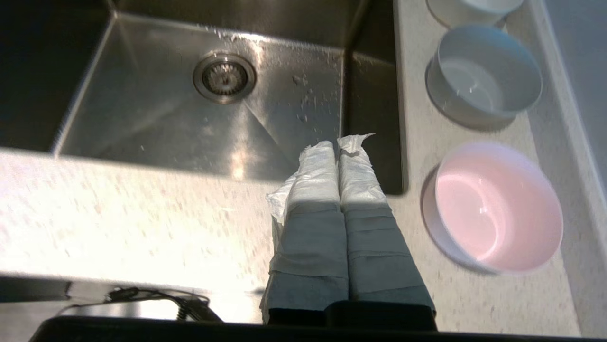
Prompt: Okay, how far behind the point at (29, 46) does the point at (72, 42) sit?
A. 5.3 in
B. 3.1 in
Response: B

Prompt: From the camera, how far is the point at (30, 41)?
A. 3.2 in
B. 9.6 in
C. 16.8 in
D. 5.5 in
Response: C

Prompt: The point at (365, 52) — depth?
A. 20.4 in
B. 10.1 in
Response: A

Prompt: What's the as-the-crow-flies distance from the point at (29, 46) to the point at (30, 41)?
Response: 0.3 in

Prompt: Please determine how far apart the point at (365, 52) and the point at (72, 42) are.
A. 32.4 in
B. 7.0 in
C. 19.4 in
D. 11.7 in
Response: C

